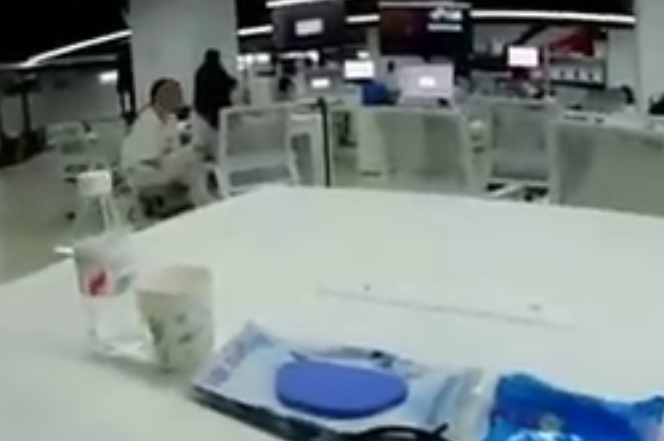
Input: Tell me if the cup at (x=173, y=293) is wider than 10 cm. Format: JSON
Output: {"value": false}
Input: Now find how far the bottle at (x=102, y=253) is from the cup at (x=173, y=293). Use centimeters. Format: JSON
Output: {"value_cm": 9.3}
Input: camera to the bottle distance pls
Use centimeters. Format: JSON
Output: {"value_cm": 49.8}
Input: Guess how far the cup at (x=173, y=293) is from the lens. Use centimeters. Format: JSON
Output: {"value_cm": 46.2}
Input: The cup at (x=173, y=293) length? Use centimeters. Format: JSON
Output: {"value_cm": 10.1}
